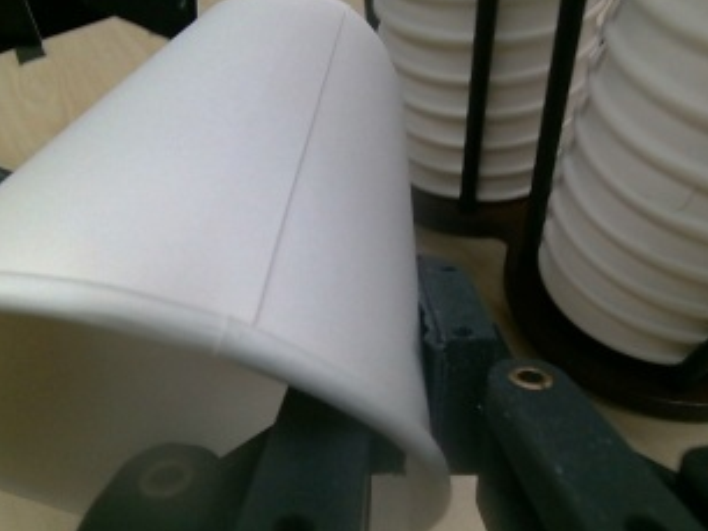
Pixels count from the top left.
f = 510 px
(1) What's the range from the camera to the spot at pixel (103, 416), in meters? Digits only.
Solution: 0.095
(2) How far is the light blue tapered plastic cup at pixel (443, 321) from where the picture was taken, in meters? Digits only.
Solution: no light blue tapered plastic cup in this image
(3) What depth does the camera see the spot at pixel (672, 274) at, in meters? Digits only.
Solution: 0.133
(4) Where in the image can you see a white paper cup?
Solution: (191, 221)
